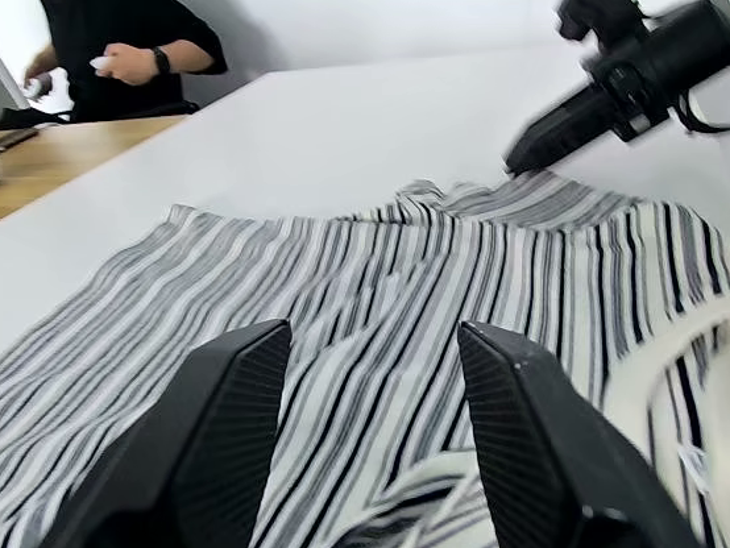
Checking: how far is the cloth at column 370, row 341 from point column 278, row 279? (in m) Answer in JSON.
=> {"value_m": 0.100}
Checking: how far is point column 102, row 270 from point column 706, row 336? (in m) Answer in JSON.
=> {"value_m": 0.409}
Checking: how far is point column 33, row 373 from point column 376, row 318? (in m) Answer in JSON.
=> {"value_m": 0.214}
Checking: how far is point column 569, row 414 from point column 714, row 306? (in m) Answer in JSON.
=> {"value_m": 0.186}
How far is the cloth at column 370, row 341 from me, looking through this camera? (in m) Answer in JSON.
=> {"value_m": 0.213}
